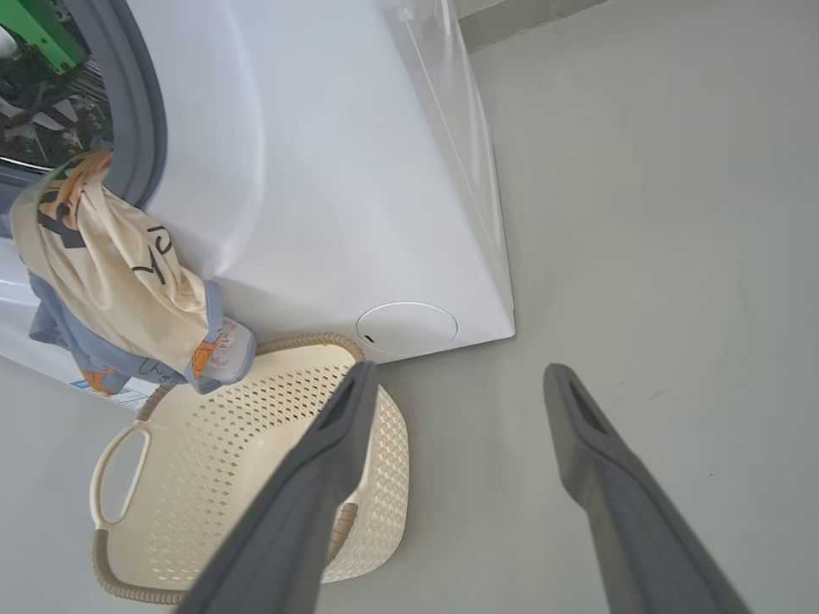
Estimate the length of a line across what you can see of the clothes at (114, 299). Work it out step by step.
True size ≈ 19.8 cm
Edges: (28, 188), (181, 384)
Apparent size = √((181 − 28)² + (384 − 188)²) = 249 px
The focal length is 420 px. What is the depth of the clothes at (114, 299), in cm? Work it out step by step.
Distance = focal length × true size / apparent size = 420 × 19.8 / 249 = 33.4 cm
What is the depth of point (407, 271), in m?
0.364
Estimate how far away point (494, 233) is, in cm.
40.9
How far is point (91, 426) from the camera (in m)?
0.647
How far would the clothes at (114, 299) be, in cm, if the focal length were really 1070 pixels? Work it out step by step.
Distance = focal length × true size / apparent size = 1070 × 19.8 / 249 = 85.1 cm
